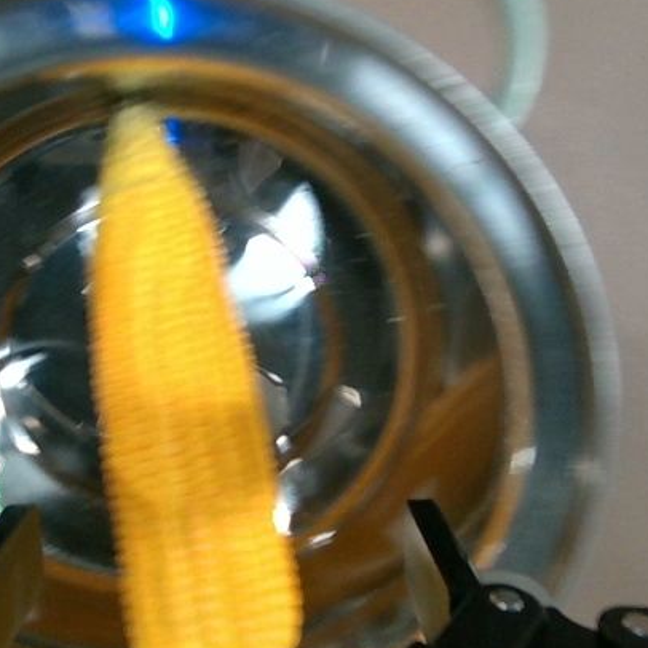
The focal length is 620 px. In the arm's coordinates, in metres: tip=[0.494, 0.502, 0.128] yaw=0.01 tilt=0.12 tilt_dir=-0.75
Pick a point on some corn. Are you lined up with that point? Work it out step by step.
Corn: pixel (176, 379)
Spot straight below the gripper: (221, 452)
Error right in the picture ≈ -0.013 m
Error up in the picture ≈ 0.024 m
Picture right, in the arm's axes = (cos(yaw), sin(yaw)) = (cos(0.01), sin(0.01)) = (1.000, 0.010)
Picture up, in the arm's axes = (-sin(yaw), cos(yaw)) = (-0.010, 1.000)
Move = error right × picture right + error up × picture up = -0.013 × (1.000, 0.010) + 0.024 × (-0.010, 1.000) = (-0.013, 0.024) m
Goal = tip + move = (0.494, 0.502) + (-0.013, 0.024) = (0.481, 0.526) m
Distance to move = √((-0.013)² + 0.024²) = 0.027 m
Lined up (within 0.02 m)? 0.027 ≥ 0.02, so no
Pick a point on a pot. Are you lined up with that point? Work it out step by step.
Pot: pixel (519, 265)
Spot straight below the gripper: (221, 452)
Error right in the picture ≈ 0.078 m
Error up in the picture ≈ 0.064 m
Picture right, in the arm's axes = (cos(yaw), sin(yaw)) = (cos(0.01), sin(0.01)) = (1.000, 0.010)
Picture up, in the arm's axes = (-sin(yaw), cos(yaw)) = (-0.010, 1.000)
Move = error right × picture right + error up × picture up = 0.078 × (1.000, 0.010) + 0.064 × (-0.010, 1.000) = (0.077, 0.065) m
Goal = tip + move = (0.494, 0.502) + (0.077, 0.065) = (0.571, 0.567) m
Distance to move = √(0.077² + 0.065²) = 0.101 m
Lined up (within 0.02 m)? 0.101 ≥ 0.02, so no
